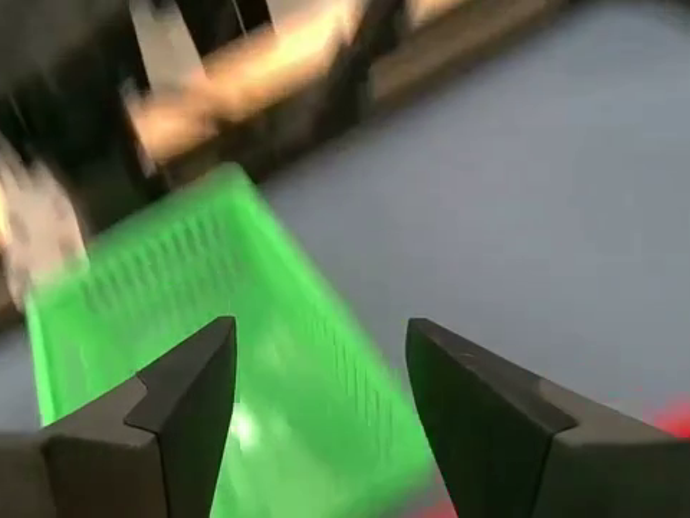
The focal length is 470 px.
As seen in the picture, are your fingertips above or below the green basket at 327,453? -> above
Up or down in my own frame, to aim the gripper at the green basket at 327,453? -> down
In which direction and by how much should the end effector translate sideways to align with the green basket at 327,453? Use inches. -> 0.4 in to the right
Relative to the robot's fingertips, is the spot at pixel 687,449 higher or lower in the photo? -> lower
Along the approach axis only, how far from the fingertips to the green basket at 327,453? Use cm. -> 6.0 cm
